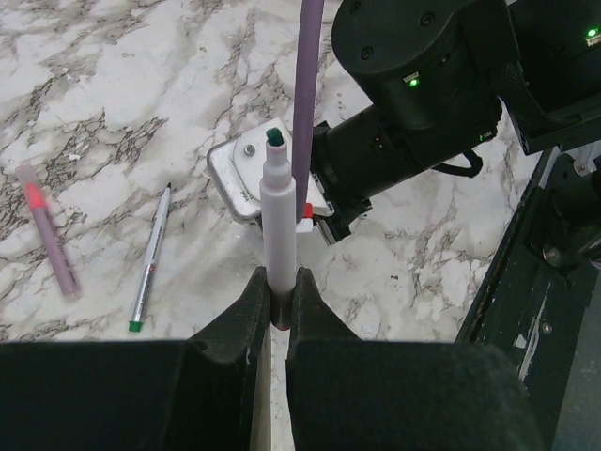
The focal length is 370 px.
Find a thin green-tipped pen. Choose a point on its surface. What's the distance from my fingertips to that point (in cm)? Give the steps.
Where the fingertips would meet: at (286, 276), depth ~ 14.9 cm
Thin green-tipped pen: at (151, 258), depth ~ 31.1 cm
Ahead = object depth - fingertip depth = 31.1 - 14.9 = 16.2 cm
Right of the fingertips ~ -12.2 cm
Down from the fingertips ~ 0.6 cm
Total distance = sqrt(ahead**2 + right**2 + down**2) = sqrt(16.2**2 + (-12.2)**2 + 0.6**2) = 20.3 cm
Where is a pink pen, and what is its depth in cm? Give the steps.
Location: (52, 236)
Edges: (23, 166), (75, 299)
Size in pixels = sqrt((75 - 23)**2 + (299 - 166)**2) = 143 px
Actual size ~ 12.0 cm
Depth = focal length * actual size / size in pixels = 370 * 12.0 / 143 = 31.0 cm
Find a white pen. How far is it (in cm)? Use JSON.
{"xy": [279, 211], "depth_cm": 9.5}
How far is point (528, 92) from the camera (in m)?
0.18
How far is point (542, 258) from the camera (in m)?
0.47
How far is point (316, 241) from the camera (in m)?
0.38
